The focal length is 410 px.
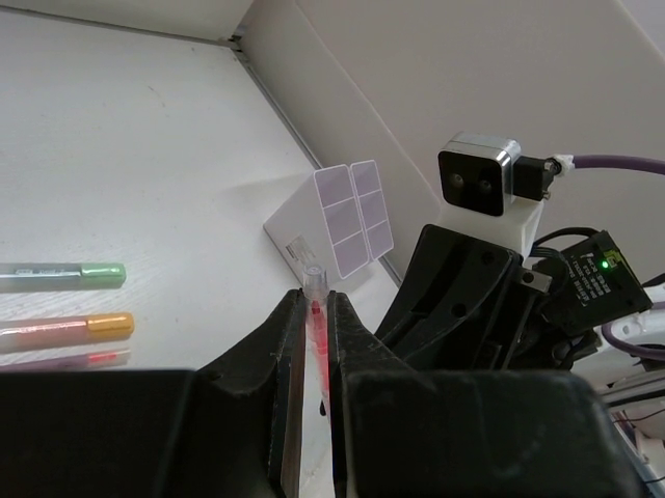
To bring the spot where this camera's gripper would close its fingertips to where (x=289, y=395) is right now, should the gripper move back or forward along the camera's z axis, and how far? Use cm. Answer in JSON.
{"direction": "back", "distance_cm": 7.0}

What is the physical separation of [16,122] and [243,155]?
0.316 m

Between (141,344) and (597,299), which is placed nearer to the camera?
(597,299)

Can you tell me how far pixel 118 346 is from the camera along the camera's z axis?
40.6 centimetres

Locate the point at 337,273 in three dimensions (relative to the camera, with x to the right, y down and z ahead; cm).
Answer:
(0.2, 2.7, 58.6)

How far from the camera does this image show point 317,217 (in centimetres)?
57.4

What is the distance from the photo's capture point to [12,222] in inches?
15.54

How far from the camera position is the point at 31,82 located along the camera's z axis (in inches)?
19.05

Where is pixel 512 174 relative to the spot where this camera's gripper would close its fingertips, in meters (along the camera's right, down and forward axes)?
(0.105, -0.061, 0.076)

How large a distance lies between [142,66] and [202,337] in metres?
0.445

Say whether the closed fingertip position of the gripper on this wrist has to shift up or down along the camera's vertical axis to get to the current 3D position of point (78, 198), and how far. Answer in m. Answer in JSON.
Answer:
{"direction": "up", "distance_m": 0.079}

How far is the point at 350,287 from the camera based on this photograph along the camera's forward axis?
0.714 m

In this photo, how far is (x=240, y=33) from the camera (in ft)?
2.912

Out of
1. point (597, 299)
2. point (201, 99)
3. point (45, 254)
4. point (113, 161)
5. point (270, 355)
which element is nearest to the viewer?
point (270, 355)

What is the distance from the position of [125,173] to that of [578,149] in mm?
680

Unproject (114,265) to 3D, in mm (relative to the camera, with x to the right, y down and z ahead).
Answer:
(-236, 11, 432)

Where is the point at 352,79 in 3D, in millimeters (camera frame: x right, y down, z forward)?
(34, -349, 805)

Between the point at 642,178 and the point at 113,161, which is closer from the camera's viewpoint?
the point at 113,161

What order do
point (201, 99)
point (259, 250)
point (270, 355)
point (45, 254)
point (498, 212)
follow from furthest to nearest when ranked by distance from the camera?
point (201, 99) > point (259, 250) > point (45, 254) > point (498, 212) > point (270, 355)

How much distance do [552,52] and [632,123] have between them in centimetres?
16.4

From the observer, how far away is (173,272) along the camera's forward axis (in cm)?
48.9

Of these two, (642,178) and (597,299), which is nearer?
(597,299)

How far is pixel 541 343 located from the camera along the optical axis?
0.294m

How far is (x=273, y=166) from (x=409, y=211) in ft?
0.951

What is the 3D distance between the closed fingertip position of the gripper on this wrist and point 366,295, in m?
0.592

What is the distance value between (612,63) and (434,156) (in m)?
0.300

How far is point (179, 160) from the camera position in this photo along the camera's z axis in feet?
1.920
